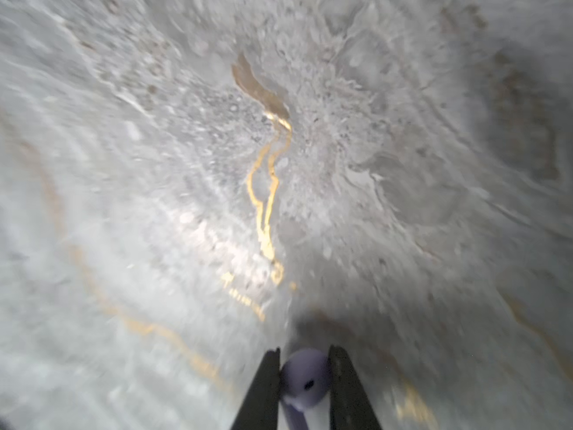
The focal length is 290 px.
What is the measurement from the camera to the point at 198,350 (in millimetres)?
115

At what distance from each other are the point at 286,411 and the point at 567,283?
9.7 cm

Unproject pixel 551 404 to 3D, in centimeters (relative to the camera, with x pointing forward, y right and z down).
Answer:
(9.4, 8.7, 5.8)

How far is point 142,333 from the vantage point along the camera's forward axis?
11.9cm

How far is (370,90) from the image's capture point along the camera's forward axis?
9.4 centimetres

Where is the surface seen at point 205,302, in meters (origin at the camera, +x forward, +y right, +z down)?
(0.113, -0.030, 0.030)

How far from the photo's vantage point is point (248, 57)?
0.327 feet

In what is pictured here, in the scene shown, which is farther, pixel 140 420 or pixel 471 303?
pixel 140 420

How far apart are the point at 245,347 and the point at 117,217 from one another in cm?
6.6

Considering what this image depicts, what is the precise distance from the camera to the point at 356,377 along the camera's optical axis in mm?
81

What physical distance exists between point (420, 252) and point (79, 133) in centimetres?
13.0

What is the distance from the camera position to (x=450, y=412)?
0.330ft

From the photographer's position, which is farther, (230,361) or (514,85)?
(230,361)

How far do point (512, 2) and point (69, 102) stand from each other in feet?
0.511

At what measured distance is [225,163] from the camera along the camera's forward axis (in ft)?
0.346

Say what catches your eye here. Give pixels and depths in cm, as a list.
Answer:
- lavender earbud (306, 382): 9.3 cm

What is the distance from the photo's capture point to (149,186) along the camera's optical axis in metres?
0.112
